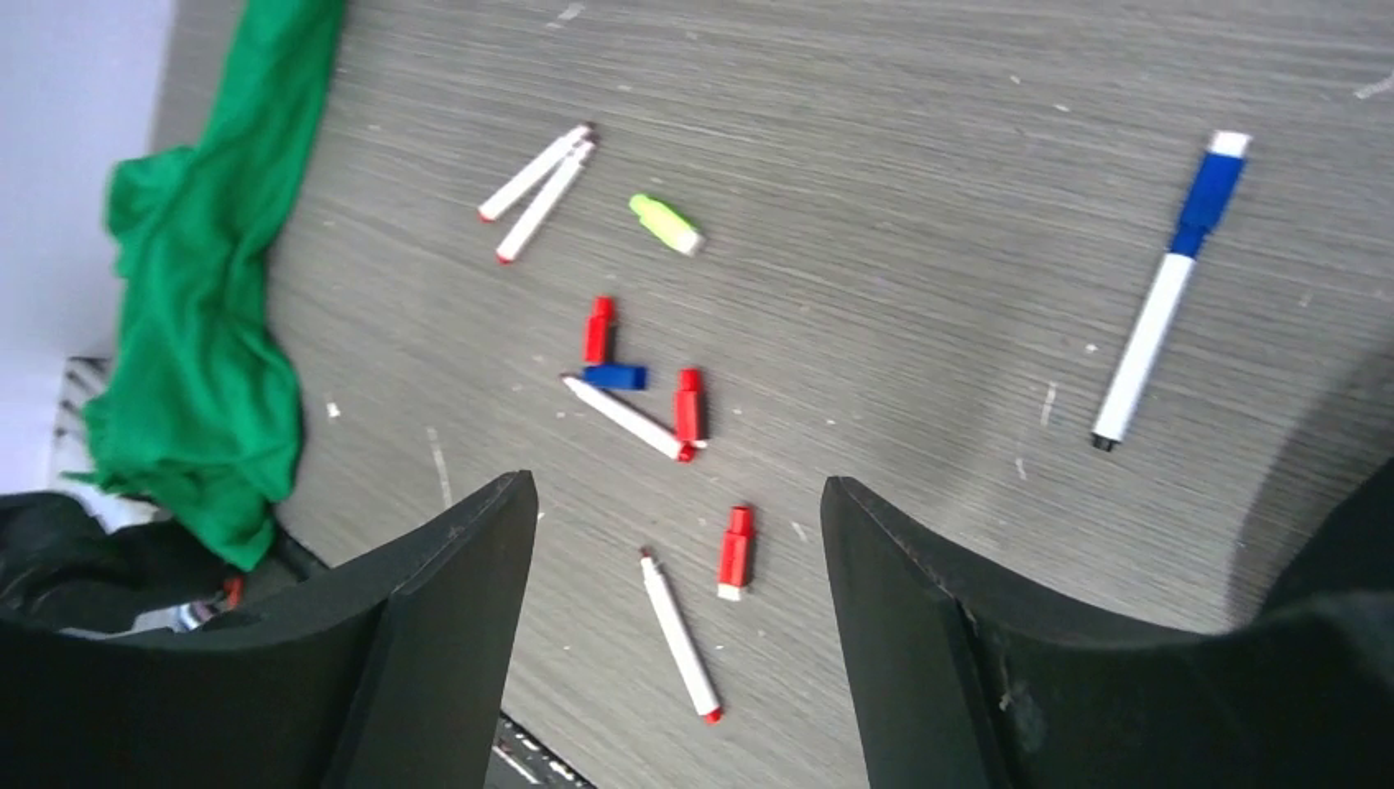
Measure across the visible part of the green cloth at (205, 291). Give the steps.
Physical span ~ 32.9 cm
Edges: (184, 522), (228, 54)
Apparent span = sqrt((228 - 184)**2 + (522 - 54)**2) = 470 px
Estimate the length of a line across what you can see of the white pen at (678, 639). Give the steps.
Physical span ~ 8.6 cm
Edges: (641, 550), (714, 722)
Apparent span = sqrt((714 - 641)**2 + (722 - 550)**2) = 187 px
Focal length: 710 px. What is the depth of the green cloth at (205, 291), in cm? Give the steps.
Distance = focal length * physical span / apparent span = 710 * 32.9 / 470 = 49.7 cm
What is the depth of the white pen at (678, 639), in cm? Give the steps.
Distance = focal length * physical span / apparent span = 710 * 8.6 / 187 = 32.7 cm
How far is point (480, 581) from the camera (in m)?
0.111
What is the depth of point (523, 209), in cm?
39.2
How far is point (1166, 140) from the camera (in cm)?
24.8
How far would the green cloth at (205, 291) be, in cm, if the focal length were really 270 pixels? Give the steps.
Distance = focal length * physical span / apparent span = 270 * 32.9 / 470 = 18.9 cm
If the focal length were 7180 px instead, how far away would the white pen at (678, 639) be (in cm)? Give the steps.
Distance = focal length * physical span / apparent span = 7180 * 8.6 / 187 = 330.2 cm
